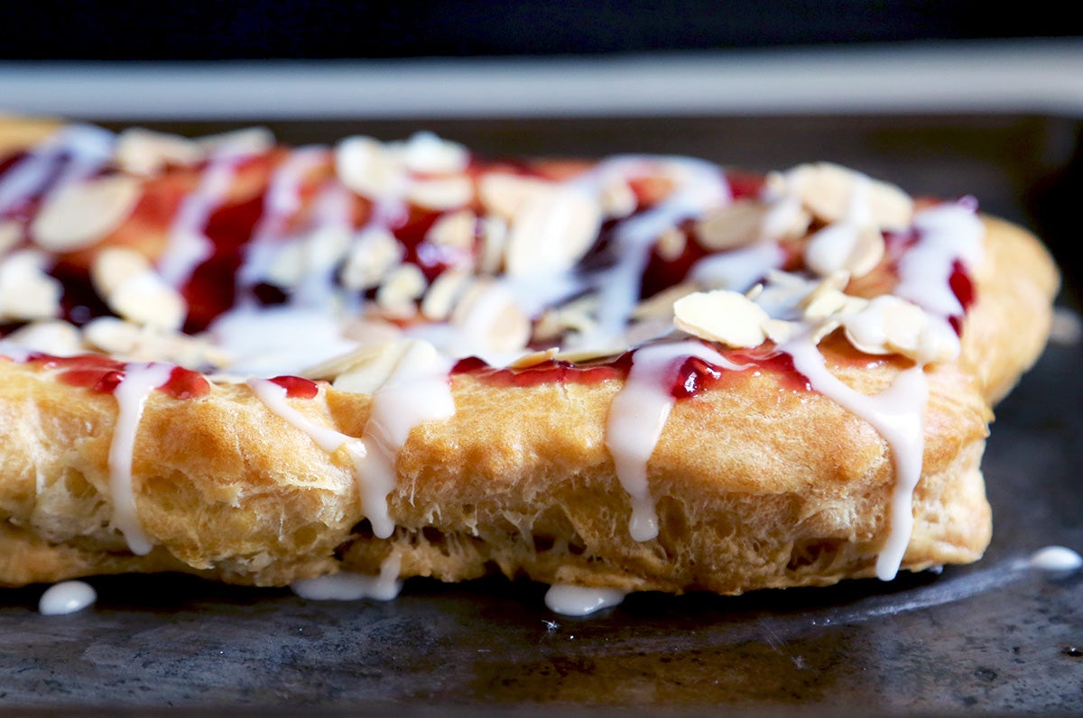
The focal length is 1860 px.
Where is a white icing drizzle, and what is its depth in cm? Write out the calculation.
Location: (890, 425)
Opposite edges: (803, 338), (897, 572)
Size in the image = sqrt((897 - 803)^2 + (572 - 338)^2) = 252 px
Physical size: about 3.2 cm
Depth = focal length * physical size / size in the image = 1860 * 3.2 / 252 = 23.6 cm
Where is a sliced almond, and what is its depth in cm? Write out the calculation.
Location: (844, 194)
Opposite edges: (785, 178), (911, 214)
Size in the image = sqrt((911 - 785)^2 + (214 - 178)^2) = 131 px
Physical size: about 2.1 cm
Depth = focal length * physical size / size in the image = 1860 * 2.1 / 131 = 29.8 cm
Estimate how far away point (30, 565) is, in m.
0.25
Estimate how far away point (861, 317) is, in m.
0.25
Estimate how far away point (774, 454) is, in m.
0.23
